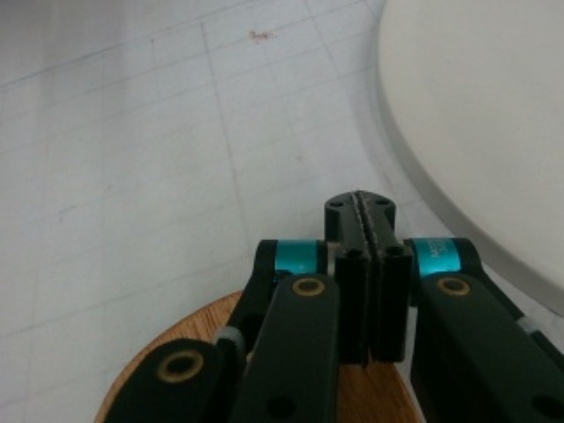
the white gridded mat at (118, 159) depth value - 0.149 metres
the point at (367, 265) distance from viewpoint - 0.069 metres
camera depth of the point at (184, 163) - 0.141 metres
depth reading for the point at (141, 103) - 0.161 metres
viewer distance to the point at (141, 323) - 0.116 metres
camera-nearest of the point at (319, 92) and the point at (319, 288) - The point at (319, 288)
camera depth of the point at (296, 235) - 0.117 metres
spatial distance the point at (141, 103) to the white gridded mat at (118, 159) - 0.028 metres
